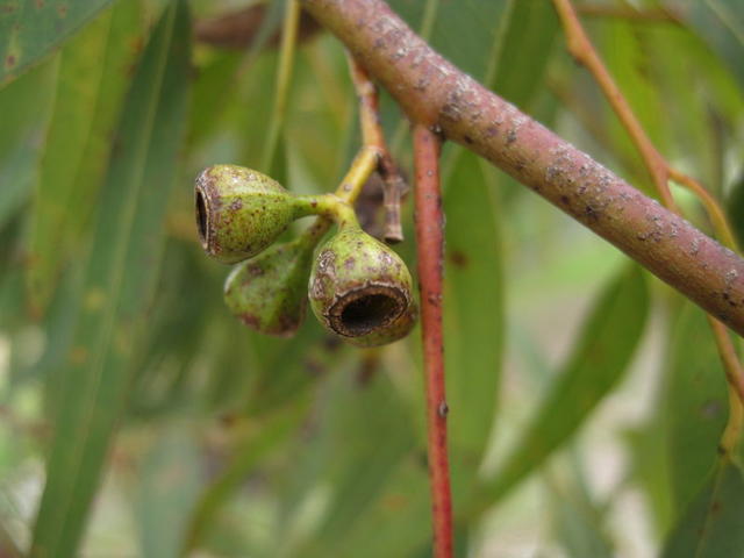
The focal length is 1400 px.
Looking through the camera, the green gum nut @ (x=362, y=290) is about 10 cm away.
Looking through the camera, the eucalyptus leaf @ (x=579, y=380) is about 18 cm away.
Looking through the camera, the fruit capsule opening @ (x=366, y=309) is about 11 cm away.
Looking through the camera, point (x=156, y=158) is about 17 cm away.
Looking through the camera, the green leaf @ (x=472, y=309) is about 18 cm away.
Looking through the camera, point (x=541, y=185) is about 11 cm away.
